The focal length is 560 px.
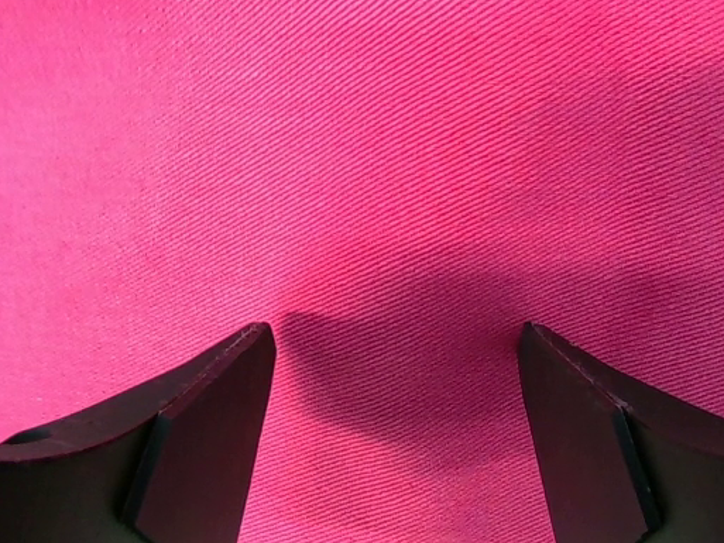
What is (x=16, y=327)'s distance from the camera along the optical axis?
183 mm

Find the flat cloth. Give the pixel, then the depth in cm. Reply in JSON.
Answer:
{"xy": [398, 107], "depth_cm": 14.0}

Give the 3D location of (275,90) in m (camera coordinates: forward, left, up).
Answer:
(0.145, 0.022, 0.047)

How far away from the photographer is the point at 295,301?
0.156m

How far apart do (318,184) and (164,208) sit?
0.047 m

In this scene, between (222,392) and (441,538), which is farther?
(441,538)

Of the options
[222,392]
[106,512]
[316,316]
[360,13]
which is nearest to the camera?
[106,512]

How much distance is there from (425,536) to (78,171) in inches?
5.84

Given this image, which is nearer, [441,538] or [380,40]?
[380,40]

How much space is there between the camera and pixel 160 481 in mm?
83

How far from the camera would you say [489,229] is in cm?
14.2

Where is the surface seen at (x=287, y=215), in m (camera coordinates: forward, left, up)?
(0.152, 0.020, 0.015)

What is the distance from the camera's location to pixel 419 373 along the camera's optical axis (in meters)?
0.153

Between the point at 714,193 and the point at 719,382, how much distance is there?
0.158 ft

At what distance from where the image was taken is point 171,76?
151mm

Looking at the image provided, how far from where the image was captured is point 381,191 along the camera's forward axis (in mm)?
144

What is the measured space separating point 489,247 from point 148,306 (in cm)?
10.2

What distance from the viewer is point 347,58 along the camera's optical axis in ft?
0.458
